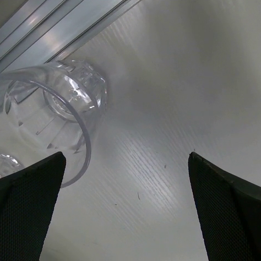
[request] I need to line up with the aluminium rail at <41, 25>. How far sideways? Report lengths in centimetres. Round it.
[reply] Roughly 8 cm to the left for the aluminium rail at <41, 25>.
[request] How much farther forward along the tool axis is the aluminium rail at <41, 25> than the fingertips? Report lengths in centimetres. Round it.
[reply] Close to 11 cm.
